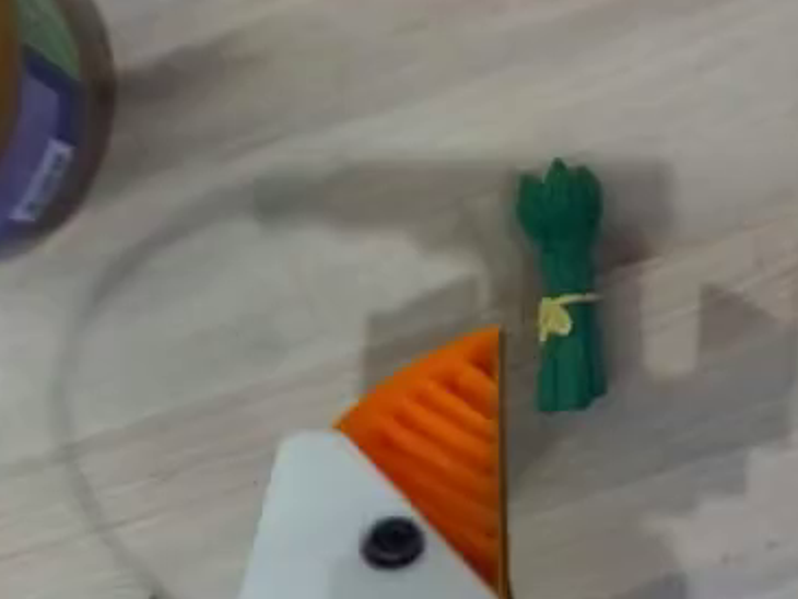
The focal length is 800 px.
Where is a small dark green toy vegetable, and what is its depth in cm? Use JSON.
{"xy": [558, 200], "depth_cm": 31.9}
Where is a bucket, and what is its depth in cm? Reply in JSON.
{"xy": [5, 191], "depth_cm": 27.0}
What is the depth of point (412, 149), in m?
0.344
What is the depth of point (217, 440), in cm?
33.9
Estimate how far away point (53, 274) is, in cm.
33.6
